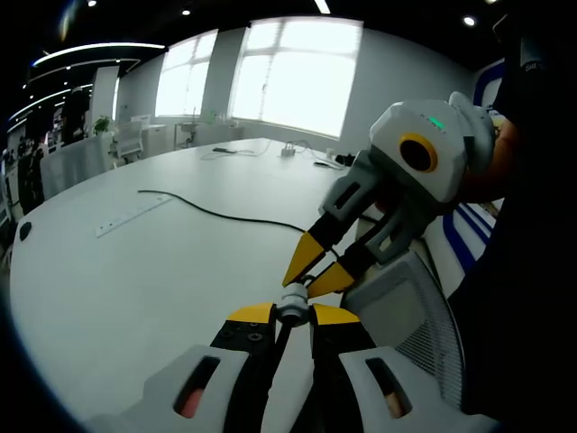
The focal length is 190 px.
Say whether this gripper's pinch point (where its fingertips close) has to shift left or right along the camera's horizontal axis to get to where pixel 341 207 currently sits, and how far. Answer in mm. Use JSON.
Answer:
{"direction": "right", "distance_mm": 36}

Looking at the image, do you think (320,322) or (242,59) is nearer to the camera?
(320,322)

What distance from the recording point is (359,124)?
81.49 inches

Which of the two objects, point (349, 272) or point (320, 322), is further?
point (349, 272)

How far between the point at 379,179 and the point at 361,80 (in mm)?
2497

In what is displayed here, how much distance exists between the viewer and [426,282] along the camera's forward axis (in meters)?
0.21

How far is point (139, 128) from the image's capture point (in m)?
2.30

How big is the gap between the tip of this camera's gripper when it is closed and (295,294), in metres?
0.01

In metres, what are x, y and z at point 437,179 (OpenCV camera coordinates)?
(0.095, -0.026, 0.096)

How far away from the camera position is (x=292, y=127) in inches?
96.66

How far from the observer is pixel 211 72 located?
2456 mm

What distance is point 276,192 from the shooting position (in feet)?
2.43

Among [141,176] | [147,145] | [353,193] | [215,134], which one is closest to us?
[353,193]

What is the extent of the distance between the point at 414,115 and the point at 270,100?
9.571ft

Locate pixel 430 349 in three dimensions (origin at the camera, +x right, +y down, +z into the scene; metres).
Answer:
(0.165, 0.156, 0.141)

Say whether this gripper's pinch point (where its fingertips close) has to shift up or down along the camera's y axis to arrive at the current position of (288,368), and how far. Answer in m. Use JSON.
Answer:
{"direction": "down", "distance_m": 0.156}

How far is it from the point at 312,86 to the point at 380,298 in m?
2.68

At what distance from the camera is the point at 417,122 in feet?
0.27

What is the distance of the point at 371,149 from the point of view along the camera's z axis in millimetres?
135

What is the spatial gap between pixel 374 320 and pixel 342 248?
252 millimetres

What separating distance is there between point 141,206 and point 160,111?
4.52 metres

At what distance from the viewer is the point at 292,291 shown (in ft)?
0.40

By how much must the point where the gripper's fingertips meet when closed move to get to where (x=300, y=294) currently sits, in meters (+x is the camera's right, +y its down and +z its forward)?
(0.002, -0.009, 0.002)

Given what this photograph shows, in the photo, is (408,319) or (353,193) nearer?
(353,193)

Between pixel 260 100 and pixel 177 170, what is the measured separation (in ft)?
7.59

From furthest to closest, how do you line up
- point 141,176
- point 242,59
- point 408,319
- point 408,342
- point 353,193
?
1. point 242,59
2. point 141,176
3. point 408,319
4. point 408,342
5. point 353,193

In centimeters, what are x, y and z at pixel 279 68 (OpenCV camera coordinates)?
(-17.4, -220.5, 215.2)
